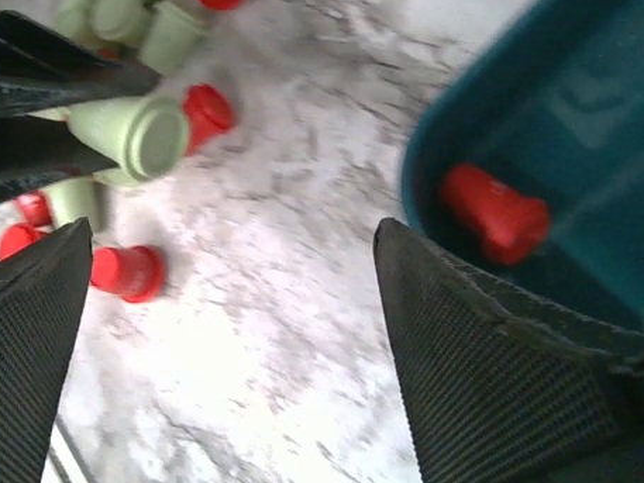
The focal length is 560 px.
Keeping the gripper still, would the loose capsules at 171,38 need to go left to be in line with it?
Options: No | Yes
No
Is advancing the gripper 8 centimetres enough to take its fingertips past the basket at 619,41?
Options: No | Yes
No
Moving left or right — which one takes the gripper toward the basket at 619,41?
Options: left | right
right
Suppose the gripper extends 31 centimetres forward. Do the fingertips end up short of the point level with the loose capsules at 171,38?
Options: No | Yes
No
